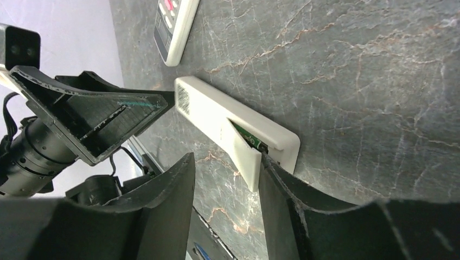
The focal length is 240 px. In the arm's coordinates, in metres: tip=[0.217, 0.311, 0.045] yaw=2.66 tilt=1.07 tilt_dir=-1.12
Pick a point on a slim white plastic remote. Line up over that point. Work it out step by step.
Slim white plastic remote: pixel (243, 132)
Going straight down, the gripper lands at: (243, 152)
Error right in the picture ≈ -0.008 m
Error up in the picture ≈ 0.011 m
Picture right, in the arm's axes = (cos(yaw), sin(yaw)) = (cos(2.66), sin(2.66)) = (-0.886, 0.463)
Picture up, in the arm's axes = (-sin(yaw), cos(yaw)) = (-0.463, -0.886)
Move = error right × picture right + error up × picture up = -0.008 × (-0.886, 0.463) + 0.011 × (-0.463, -0.886) = (0.002, -0.013) m
New position = tip + move = (0.217, 0.311) + (0.002, -0.013) = (0.219, 0.298) m
Length of the move = √(0.002² + (-0.013)²) = 0.013 m
Lined up to begin with (within 0.02 m)? 0.013 < 0.02, so yes
